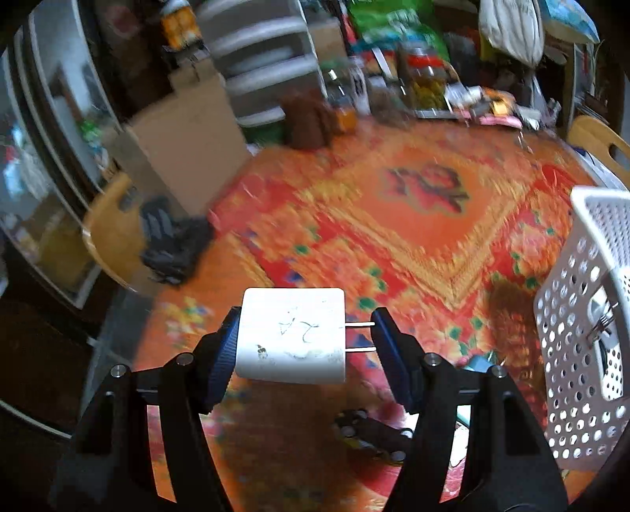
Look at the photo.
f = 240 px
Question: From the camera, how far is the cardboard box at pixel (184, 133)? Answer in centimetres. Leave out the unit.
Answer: 31.8

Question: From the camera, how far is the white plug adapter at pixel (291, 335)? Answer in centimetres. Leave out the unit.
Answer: 10.1

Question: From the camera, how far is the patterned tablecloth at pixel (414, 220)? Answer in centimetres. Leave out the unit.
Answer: 27.2

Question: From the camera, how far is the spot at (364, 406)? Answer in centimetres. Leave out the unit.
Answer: 15.9

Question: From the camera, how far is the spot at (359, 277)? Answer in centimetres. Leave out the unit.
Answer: 24.2

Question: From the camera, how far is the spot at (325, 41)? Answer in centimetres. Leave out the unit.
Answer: 65.3

